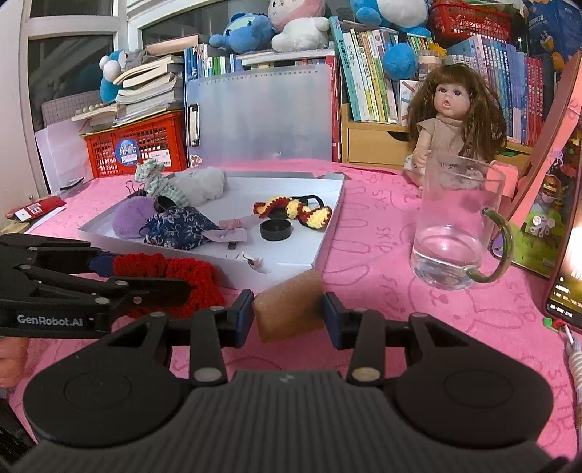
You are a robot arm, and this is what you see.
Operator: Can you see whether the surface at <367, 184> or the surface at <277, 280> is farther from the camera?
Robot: surface at <367, 184>
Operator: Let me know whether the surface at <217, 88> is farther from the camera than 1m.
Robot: No.
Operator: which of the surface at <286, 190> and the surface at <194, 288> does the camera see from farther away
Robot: surface at <286, 190>
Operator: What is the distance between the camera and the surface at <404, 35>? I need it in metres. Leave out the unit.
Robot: 0.431
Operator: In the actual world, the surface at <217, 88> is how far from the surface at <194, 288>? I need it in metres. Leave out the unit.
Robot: 0.507
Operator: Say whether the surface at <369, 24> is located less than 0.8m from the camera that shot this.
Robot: Yes.
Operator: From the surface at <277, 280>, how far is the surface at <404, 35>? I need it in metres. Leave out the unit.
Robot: 0.577
